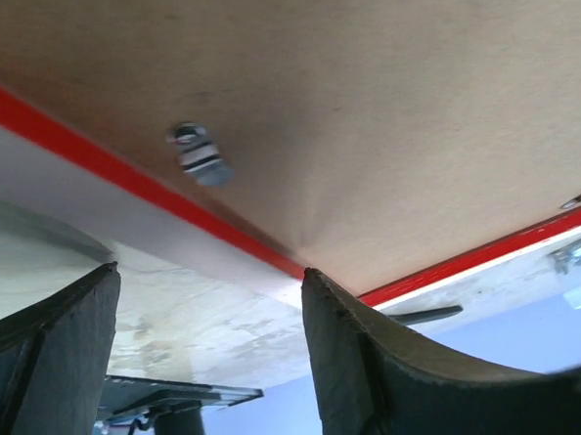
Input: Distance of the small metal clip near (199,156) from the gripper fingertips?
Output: My estimate: 68mm.
